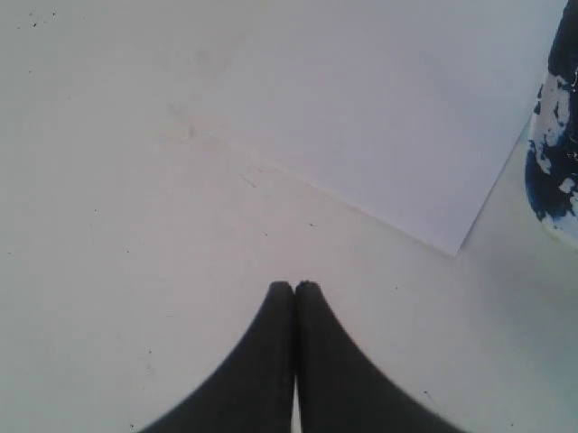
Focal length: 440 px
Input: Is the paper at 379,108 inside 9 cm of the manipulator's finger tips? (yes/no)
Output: no
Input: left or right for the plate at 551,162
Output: That's right.
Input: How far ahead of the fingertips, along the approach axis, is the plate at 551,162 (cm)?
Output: Close to 14.0 cm.
